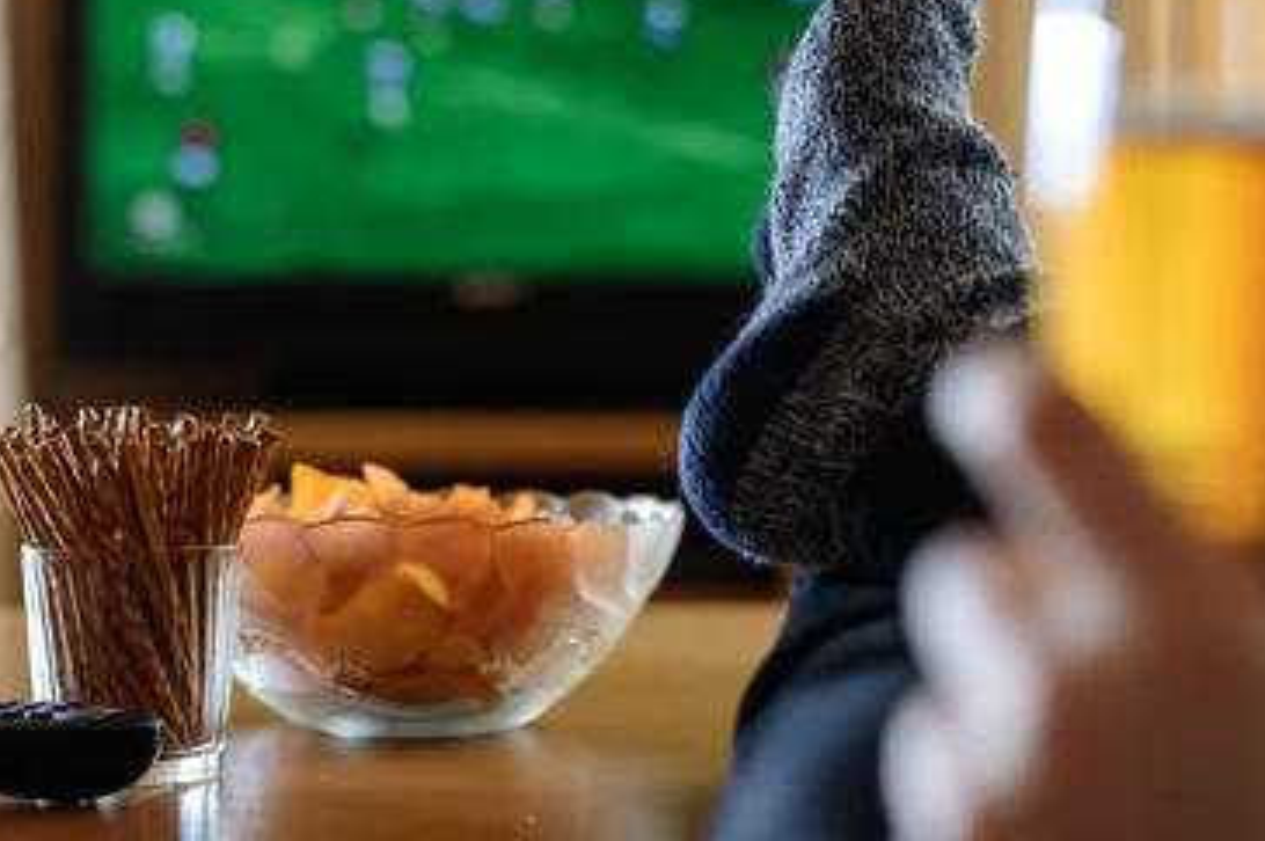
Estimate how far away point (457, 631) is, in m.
1.017
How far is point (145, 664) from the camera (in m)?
0.907
